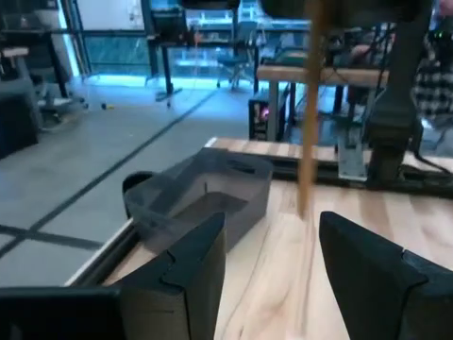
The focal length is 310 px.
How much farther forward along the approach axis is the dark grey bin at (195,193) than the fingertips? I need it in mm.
402 mm

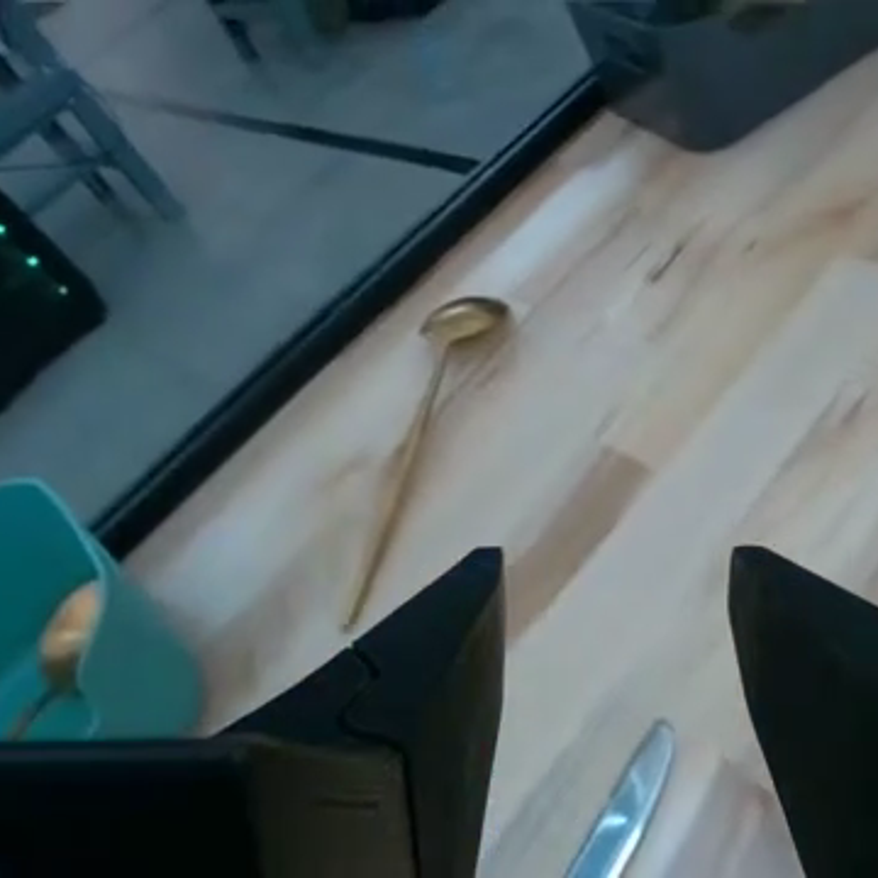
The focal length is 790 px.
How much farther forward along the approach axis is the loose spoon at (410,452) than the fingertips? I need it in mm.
281 mm

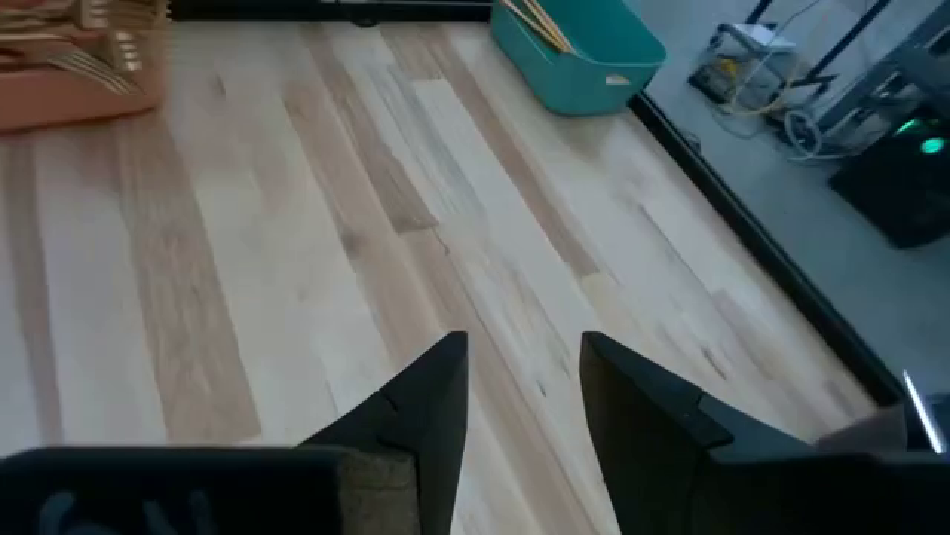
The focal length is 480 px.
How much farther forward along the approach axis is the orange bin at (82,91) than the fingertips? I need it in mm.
262 mm

